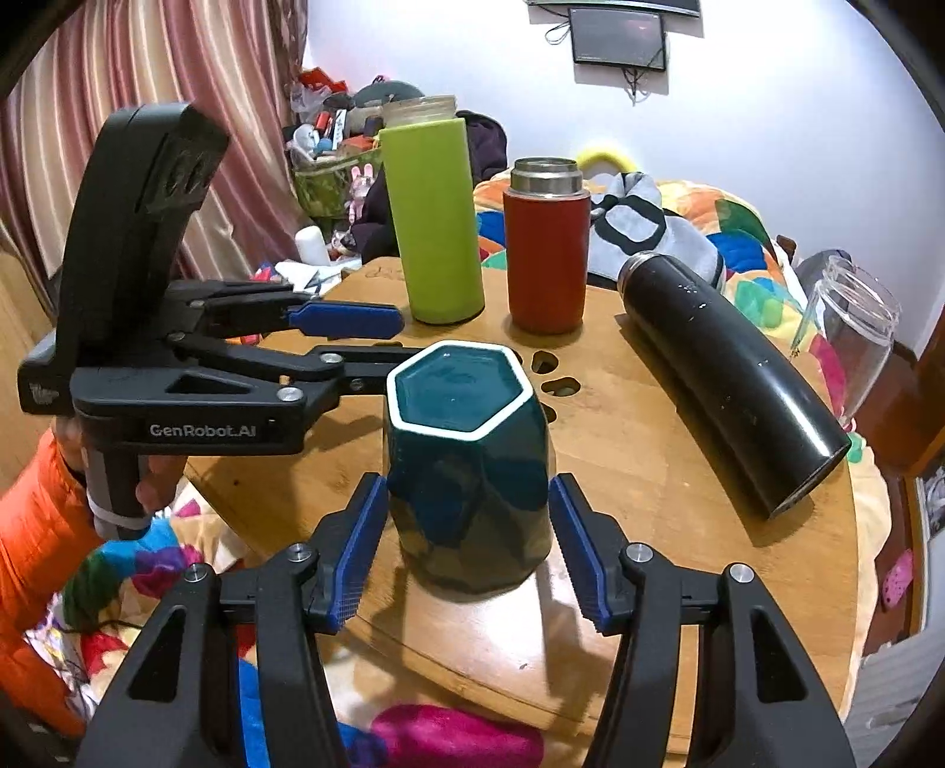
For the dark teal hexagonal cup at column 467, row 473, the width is 5.4 cm.
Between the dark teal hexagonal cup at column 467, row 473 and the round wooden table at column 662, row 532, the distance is 12.1 cm.
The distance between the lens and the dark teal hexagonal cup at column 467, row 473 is 10.0 cm.
